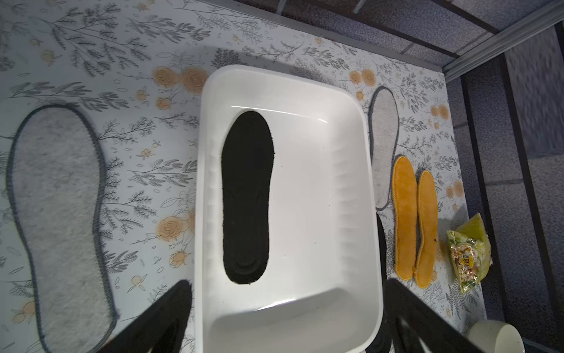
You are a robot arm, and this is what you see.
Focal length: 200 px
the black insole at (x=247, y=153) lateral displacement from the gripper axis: Left by 55 mm
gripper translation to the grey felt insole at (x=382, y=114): Right by 214 mm / up by 4 mm / forward by 379 mm
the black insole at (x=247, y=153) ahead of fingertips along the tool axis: 213 mm
